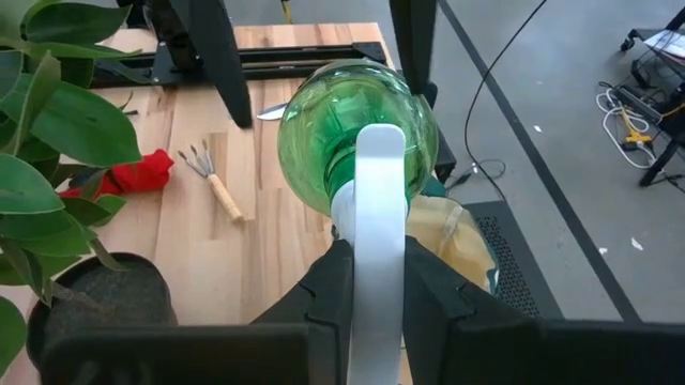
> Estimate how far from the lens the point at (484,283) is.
33.5 cm
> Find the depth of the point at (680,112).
183.2 cm
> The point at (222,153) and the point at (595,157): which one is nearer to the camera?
the point at (222,153)
